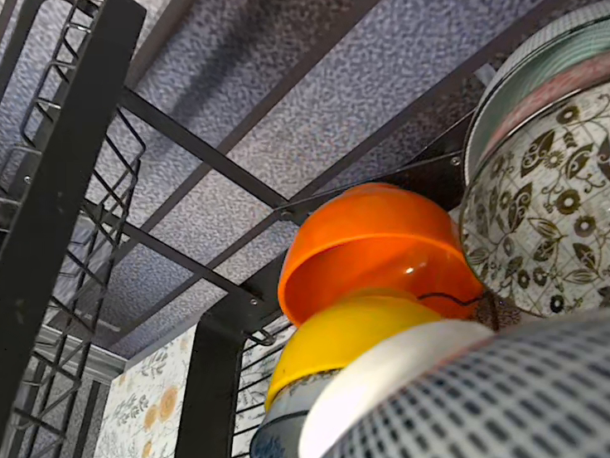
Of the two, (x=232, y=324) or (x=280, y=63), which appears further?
(x=232, y=324)

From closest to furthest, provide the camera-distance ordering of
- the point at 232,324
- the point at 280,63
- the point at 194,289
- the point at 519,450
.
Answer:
the point at 519,450
the point at 280,63
the point at 232,324
the point at 194,289

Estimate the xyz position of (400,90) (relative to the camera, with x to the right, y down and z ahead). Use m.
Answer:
(0.069, -0.094, 0.440)

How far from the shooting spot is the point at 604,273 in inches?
10.42

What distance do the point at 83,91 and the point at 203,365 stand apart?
28.8 cm

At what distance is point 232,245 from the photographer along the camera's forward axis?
594mm

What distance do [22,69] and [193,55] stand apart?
144mm

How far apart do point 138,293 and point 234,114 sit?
0.30 m

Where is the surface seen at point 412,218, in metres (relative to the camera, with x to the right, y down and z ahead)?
(0.053, -0.003, 0.291)

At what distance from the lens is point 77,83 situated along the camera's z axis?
0.686 ft

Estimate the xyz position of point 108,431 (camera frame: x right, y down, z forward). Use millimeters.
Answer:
(-263, 253, 700)

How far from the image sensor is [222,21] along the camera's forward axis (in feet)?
1.33

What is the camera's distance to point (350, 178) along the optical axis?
0.51m

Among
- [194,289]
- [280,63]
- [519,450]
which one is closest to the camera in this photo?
[519,450]

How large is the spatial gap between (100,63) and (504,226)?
0.614 ft

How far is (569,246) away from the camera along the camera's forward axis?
269mm

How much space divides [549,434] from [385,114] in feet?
1.36

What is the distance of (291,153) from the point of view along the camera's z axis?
0.49 m

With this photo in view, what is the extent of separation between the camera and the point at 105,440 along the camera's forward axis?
2.290ft

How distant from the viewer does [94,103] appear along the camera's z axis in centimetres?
21.2
